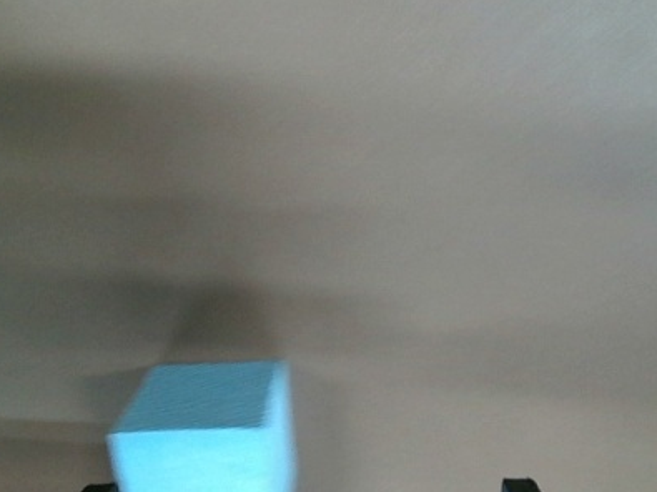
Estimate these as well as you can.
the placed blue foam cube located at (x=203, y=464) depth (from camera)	24.3 cm
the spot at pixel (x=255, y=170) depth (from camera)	26.9 cm
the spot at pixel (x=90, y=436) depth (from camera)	30.9 cm
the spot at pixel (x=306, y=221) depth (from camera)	27.5 cm
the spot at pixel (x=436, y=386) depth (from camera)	29.6 cm
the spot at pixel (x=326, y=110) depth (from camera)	26.2 cm
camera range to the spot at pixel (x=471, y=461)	30.6 cm
